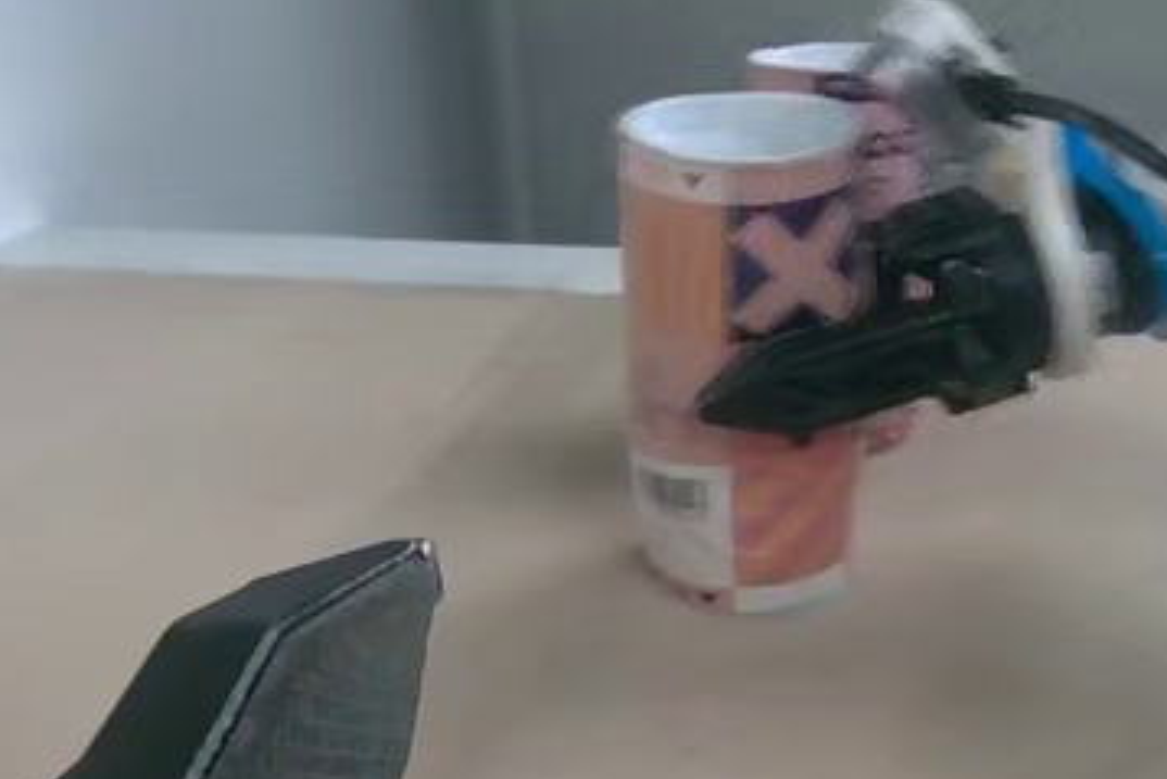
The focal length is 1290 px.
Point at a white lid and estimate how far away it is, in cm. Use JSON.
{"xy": [712, 128], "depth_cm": 35.7}
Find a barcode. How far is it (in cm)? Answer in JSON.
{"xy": [682, 497], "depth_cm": 38.1}
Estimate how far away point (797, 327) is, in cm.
35.5
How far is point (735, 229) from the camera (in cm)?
34.2
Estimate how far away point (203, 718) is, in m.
0.067
